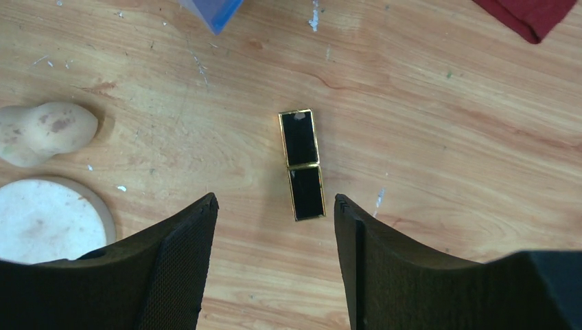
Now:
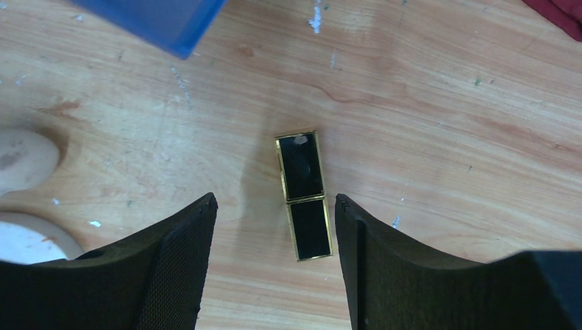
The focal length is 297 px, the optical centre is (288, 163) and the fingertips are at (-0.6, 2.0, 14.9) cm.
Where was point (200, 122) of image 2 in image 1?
[215, 103]
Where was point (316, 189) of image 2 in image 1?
[311, 158]
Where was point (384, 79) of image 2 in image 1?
[371, 70]
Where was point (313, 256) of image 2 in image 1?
[309, 216]
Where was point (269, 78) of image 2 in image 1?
[274, 67]
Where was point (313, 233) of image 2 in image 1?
[309, 195]
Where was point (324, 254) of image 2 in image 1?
[318, 215]
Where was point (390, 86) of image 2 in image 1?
[376, 76]
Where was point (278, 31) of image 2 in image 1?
[283, 28]
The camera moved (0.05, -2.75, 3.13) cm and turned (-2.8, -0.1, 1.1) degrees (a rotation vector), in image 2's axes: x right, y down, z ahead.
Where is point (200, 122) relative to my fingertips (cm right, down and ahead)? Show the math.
Same point in image 1: (215, 103)
Lens distortion: small
Corrected for the turn = (215, 103) rotated by (2.8, 0.1, -1.1) degrees = (213, 89)
Shift in y = 89 - 122 = -33 px
Pixels from centre = 89 - 163 = -74 px
Depth = (focal length × move down - pixels from centre × move ahead) / shift = (297 × (-2.75) - (-74) × 3.13) / (-33) = (-816.75 - (-231.62)) / (-33) = -585.13 / (-33) = 17.7 cm
Right of the camera = (x - centre x) × depth / focal length = (200 - 288) × 17.7 / 297 = -5.2 cm
Down from the camera = (y - centre y) × depth / focal length = (122 - 163) × 17.7 / 297 = -2.4 cm
Offset = (right, down, depth) - fingertips = (-5.2, -2.4, 17.7) - (-0.6, 2.0, 14.9) = (-4.6, -4.4, 2.8) cm
Would closing now pinch that exact spot? no
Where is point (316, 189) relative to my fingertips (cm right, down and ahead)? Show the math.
Same point in image 1: (311, 158)
Lens distortion: small
Corrected for the turn = (311, 158) rotated by (2.8, 0.1, -1.1) degrees = (311, 143)
Shift in y = 143 - 189 = -46 px
Pixels from centre = 143 - 163 = -20 px
Depth = (focal length × move down - pixels from centre × move ahead) / shift = (297 × (-2.75) - (-20) × 3.13) / (-46) = (-816.75 - (-62.6)) / (-46) = -754.15 / (-46) = 16.4 cm
Right of the camera = (x - centre x) × depth / focal length = (316 - 288) × 16.4 / 297 = 1.5 cm
Down from the camera = (y - centre y) × depth / focal length = (189 - 163) × 16.4 / 297 = 1.4 cm
Offset = (right, down, depth) - fingertips = (1.5, 1.4, 16.4) - (-0.6, 2.0, 14.9) = (2.1, -0.6, 1.5) cm
Would closing now pinch that exact spot? maybe
